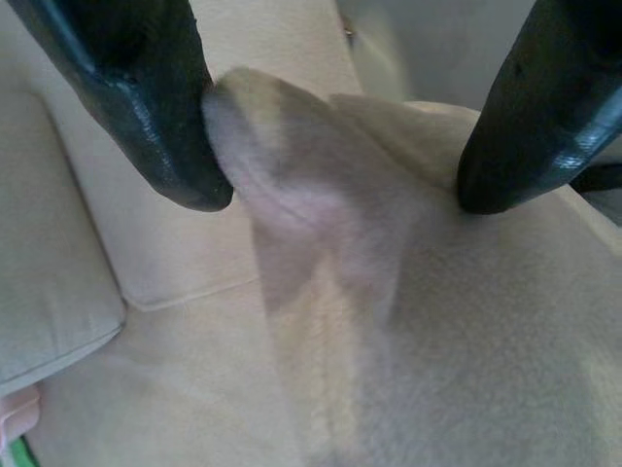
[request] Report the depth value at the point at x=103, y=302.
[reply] Approximately 30.7 centimetres.
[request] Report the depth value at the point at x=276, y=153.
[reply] Approximately 7.3 centimetres.
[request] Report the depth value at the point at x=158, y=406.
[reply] Approximately 32.3 centimetres.
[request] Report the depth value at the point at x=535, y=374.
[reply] Approximately 8.3 centimetres.
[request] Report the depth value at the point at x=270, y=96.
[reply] Approximately 7.4 centimetres.
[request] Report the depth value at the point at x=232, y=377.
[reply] Approximately 28.3 centimetres.
